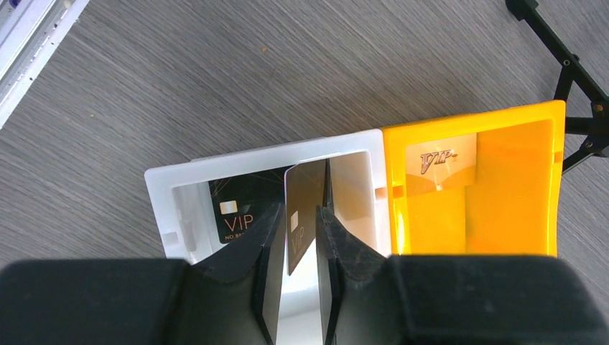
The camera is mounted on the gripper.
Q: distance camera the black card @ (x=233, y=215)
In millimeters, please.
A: ~217 millimeters
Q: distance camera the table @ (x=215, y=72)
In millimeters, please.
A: ~213 millimeters
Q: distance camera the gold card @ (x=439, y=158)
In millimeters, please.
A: ~242 millimeters
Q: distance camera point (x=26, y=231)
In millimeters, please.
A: ~209 millimeters
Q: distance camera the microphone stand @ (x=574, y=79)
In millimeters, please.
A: ~230 millimeters
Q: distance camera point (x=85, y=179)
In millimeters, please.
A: ~209 millimeters
